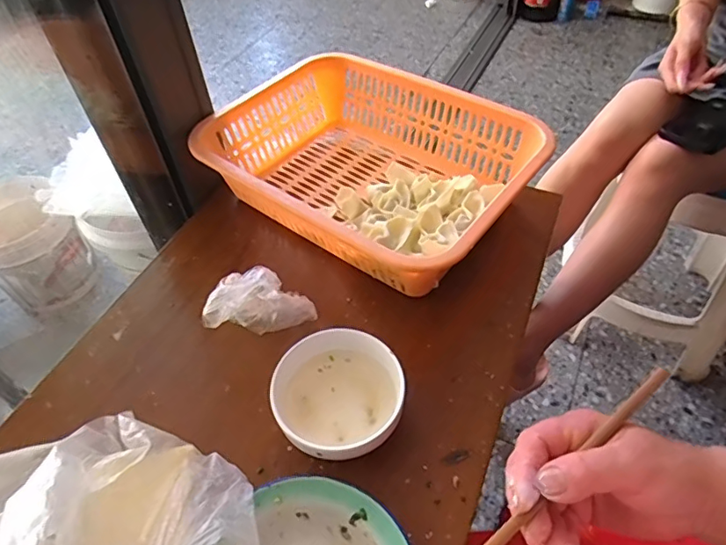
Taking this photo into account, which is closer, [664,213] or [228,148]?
[228,148]

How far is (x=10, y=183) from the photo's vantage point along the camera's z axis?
1.323 m

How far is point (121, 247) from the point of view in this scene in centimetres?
101.3

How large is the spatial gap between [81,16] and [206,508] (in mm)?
512

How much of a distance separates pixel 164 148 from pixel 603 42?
7.034 feet

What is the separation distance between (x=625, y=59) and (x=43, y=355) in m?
2.278

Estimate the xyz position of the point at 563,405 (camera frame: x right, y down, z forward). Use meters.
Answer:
(0.441, 0.292, 1.127)

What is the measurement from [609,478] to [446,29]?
92.33 inches

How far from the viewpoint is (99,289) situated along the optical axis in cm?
142.7

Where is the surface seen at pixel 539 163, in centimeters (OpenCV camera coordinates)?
(19.3, -12.0, 56.1)

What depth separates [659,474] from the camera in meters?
0.279

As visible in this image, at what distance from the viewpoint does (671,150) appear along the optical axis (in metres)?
0.716

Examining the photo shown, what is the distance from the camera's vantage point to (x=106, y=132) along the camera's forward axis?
638 mm

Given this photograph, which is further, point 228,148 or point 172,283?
point 228,148

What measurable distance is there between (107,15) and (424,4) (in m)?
2.229

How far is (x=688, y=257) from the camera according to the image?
1.387 metres

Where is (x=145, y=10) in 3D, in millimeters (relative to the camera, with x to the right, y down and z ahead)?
(-227, -273, 536)

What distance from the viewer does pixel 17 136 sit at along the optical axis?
6.450 feet

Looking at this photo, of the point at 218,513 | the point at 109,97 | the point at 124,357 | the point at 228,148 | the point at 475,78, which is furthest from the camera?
the point at 475,78

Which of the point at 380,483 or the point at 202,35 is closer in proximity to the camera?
the point at 380,483

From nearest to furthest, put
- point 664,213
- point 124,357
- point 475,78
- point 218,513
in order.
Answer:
point 218,513
point 124,357
point 664,213
point 475,78

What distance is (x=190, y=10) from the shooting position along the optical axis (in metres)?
2.467

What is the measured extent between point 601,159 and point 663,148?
0.266 feet
